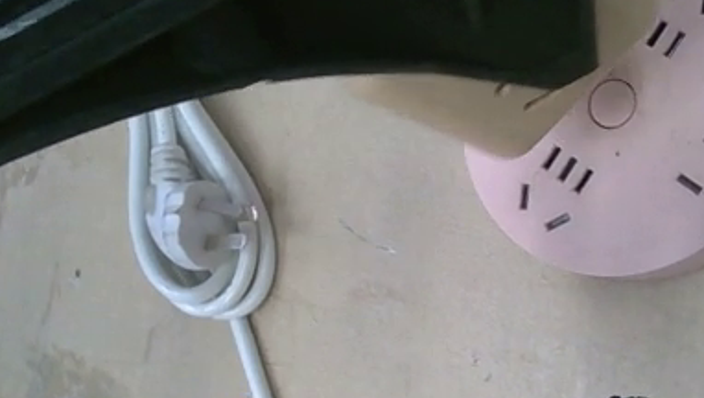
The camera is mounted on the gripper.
**Question:** i need the depth for point x=74, y=122
I need it in centimeters. No need to be exact. Return JSON.
**Answer:** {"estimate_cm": 12}

**Question:** What's the z-distance of point x=511, y=59 from the camera in centimeters? No need to be exact. Return JSON.
**Answer:** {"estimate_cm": 15}

**Question:** What distance separates point x=522, y=328 from the camera in centimeters? No need to be exact. Return JSON.
**Answer:** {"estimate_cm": 26}

**Question:** What is the depth value of point x=109, y=260 in centimeters? No need to be exact. Return JSON.
**Answer:** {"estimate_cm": 41}

